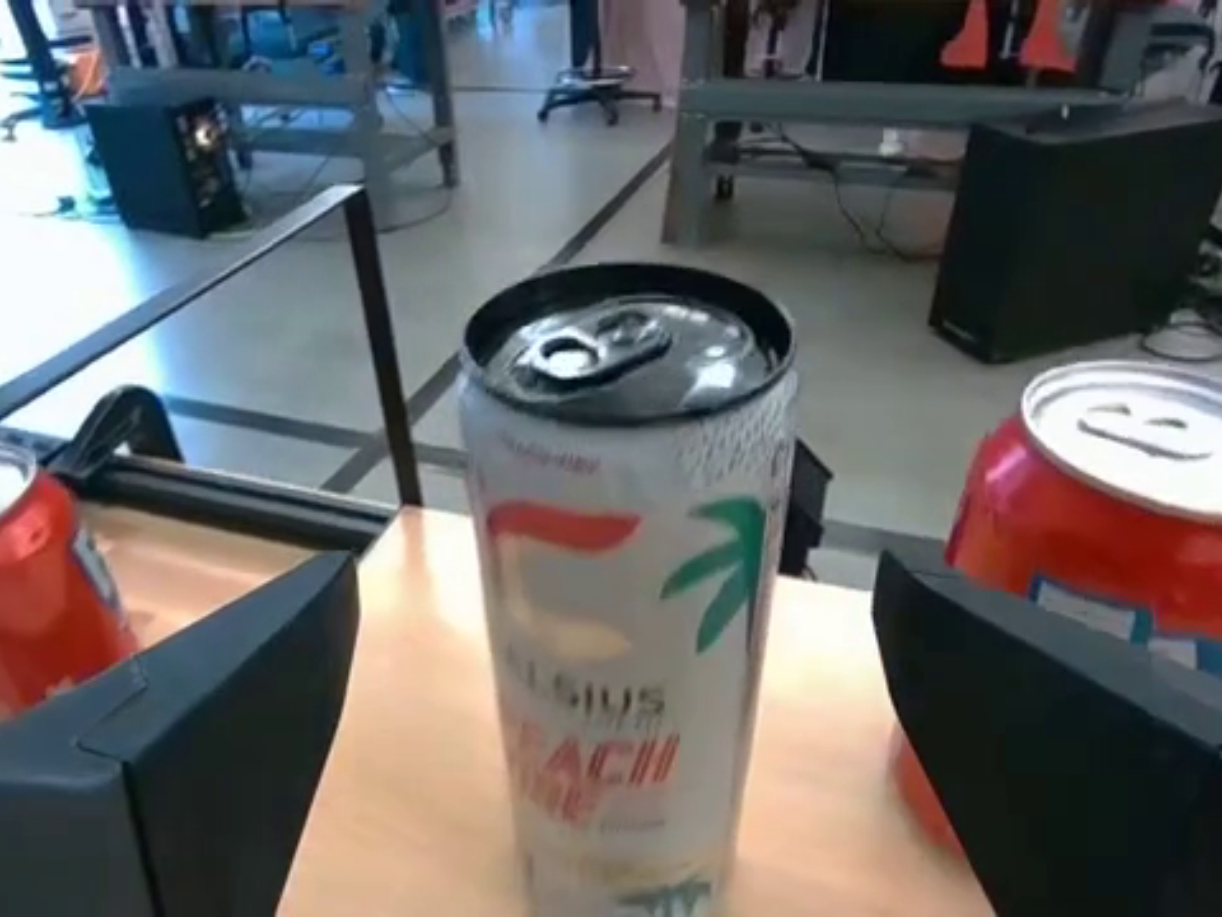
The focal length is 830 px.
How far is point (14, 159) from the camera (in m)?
4.063
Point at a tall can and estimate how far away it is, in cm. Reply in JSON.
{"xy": [627, 390], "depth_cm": 12.4}
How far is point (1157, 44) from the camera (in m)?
2.371
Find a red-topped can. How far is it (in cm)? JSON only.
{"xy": [1149, 518], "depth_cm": 14.8}
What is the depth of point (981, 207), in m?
2.107
